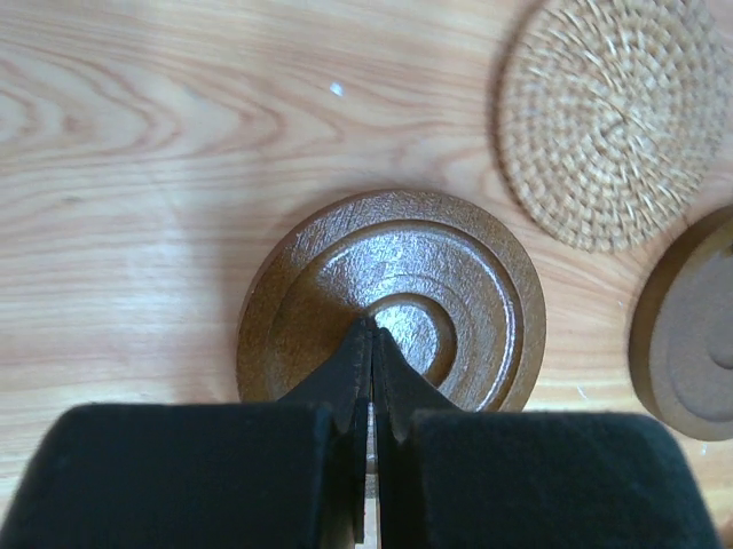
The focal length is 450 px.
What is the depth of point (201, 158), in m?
0.13
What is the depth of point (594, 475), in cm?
3.1
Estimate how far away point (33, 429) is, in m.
0.14
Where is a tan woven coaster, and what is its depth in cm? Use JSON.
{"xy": [614, 96], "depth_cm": 15.5}
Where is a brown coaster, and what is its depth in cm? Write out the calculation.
Location: (424, 262)
Edges: (250, 291), (543, 305)
Size in the image = √((543 − 250)² + (305 − 291)²) = 293 px
True size ≈ 10.1 cm
Distance = focal length × true size / size in the image = 450 × 10.1 / 293 = 15.5 cm
